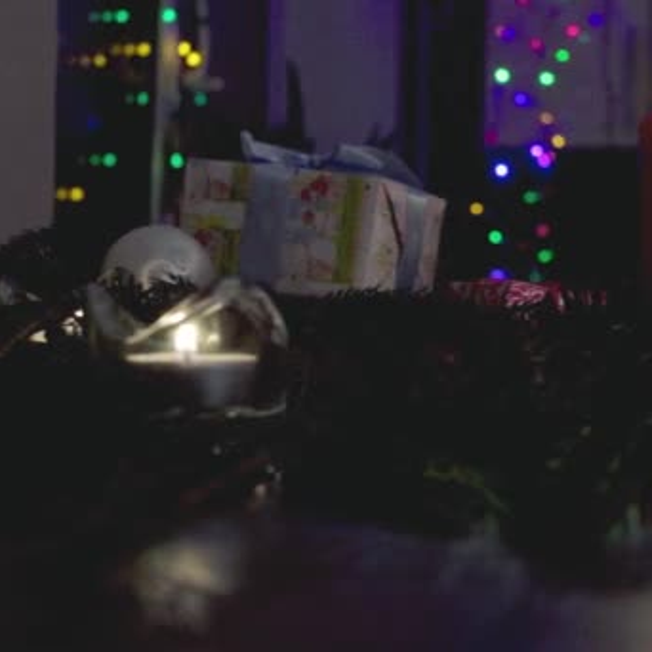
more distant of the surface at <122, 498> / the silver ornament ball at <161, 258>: The silver ornament ball at <161, 258>.
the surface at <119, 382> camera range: 499 mm.
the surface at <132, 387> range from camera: 497 mm.
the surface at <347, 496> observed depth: 477 mm.
